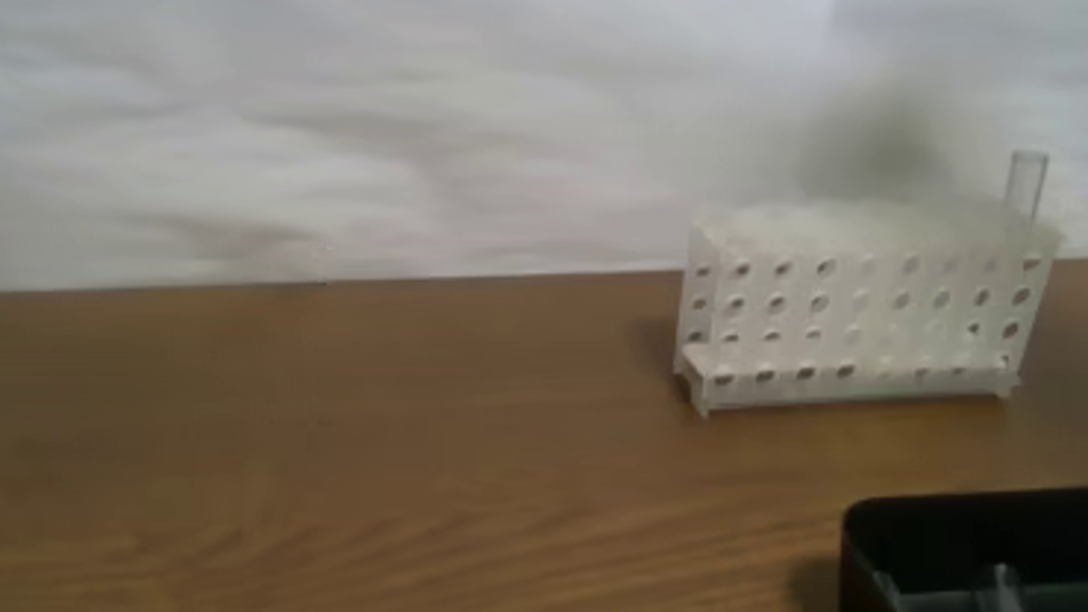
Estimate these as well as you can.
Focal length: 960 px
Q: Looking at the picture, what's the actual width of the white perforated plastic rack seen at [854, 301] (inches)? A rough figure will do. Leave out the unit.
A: 4
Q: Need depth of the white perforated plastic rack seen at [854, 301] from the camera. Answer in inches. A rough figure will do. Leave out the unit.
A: 19
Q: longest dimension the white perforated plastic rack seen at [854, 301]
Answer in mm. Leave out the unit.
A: 186
